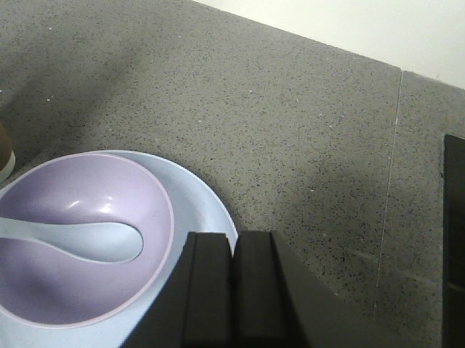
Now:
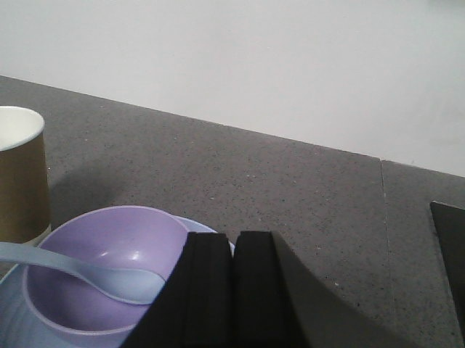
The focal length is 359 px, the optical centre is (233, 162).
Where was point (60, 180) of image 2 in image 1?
[22, 90]
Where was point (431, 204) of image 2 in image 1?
[446, 136]
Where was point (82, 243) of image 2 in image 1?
[45, 196]
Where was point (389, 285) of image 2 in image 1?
[379, 237]
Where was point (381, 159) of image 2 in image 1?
[402, 70]
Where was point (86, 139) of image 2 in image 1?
[50, 27]
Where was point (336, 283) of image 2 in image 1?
[324, 235]
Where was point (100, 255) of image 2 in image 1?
[68, 205]
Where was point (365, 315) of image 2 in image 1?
[349, 271]
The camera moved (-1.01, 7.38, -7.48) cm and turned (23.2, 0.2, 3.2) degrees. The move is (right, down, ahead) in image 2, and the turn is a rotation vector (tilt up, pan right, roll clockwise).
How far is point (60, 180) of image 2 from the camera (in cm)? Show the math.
In image 1: (22, 90)
Lens distortion: small
Without the rotation = (22, 90) rotated by (-23.2, -0.2, -3.2) degrees = (19, 250)
Disparity in y = 250 - 180 = 70 px
Pixels from centre = 250 - 162 = 88 px
Depth = (focal length * move down - pixels from centre * move ahead) / disparity = (359 * 7.38 - 88 * (-7.48)) / 70 = (2649.42 - (-658.24)) / 70 = 3307.66 / 70 = 47.3 cm
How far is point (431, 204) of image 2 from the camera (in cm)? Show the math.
In image 1: (446, 136)
Lens distortion: small
Without the rotation = (446, 136) rotated by (-23.2, -0.2, -3.2) degrees = (457, 273)
Disparity in y = 273 - 204 = 69 px
Pixels from centre = 273 - 162 = 111 px
Depth = (focal length * move down - pixels from centre * move ahead) / disparity = (359 * 7.38 - 111 * (-7.48)) / 69 = (2649.42 - (-830.28)) / 69 = 3479.7 / 69 = 50.4 cm
